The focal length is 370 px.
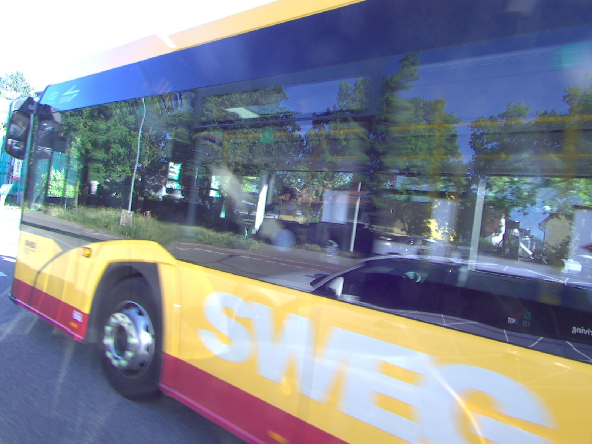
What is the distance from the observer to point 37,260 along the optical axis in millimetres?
3996

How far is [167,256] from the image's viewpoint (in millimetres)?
2676

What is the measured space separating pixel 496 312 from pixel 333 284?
176cm

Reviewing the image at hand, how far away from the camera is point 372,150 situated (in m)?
1.83

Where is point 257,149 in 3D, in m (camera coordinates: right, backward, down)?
(-0.35, -3.43, -0.65)

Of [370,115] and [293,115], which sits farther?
[293,115]

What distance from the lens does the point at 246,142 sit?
16.6 feet

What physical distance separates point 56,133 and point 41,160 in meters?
0.62

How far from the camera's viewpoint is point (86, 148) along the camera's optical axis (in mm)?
3755

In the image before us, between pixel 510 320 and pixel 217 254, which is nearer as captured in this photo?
pixel 217 254

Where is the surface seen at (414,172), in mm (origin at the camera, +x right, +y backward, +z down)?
(1338, -4063, -535)

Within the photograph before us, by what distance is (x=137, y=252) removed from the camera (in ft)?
9.51

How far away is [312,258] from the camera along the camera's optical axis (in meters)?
4.05

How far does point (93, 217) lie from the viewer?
355 cm

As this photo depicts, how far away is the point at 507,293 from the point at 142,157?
394cm

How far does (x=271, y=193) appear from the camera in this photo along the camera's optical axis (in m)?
5.46

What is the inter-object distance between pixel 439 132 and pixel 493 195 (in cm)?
112

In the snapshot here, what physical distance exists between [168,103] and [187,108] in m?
0.15

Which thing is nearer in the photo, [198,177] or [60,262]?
[198,177]

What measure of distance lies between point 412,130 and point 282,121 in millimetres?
1009

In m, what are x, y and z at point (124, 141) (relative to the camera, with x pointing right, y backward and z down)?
(-1.68, -3.69, -0.76)

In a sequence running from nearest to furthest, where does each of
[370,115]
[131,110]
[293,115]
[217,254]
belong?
1. [370,115]
2. [293,115]
3. [217,254]
4. [131,110]

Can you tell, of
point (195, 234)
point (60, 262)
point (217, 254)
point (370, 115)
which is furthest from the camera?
point (60, 262)
